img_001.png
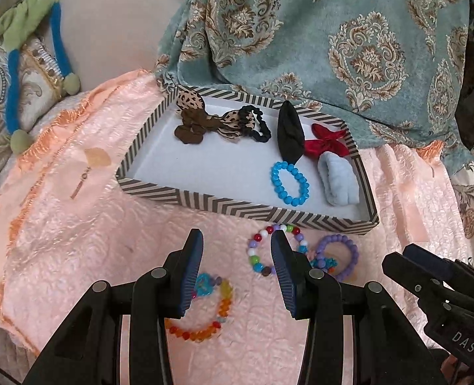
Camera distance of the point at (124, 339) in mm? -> 136
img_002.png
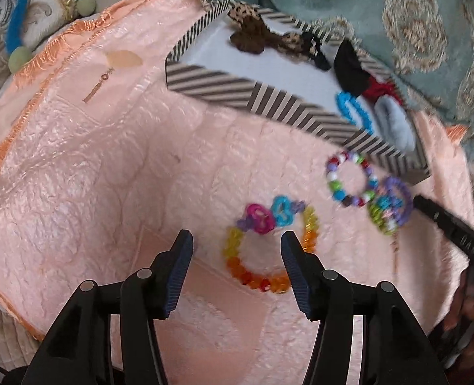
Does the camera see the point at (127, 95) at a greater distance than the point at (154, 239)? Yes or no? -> yes
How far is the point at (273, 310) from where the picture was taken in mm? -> 119
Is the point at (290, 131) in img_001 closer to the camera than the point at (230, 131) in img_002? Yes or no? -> no
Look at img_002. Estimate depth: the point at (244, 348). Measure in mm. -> 107
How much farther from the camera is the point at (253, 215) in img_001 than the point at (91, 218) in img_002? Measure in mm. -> 119
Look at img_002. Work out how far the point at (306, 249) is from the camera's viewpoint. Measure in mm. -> 138
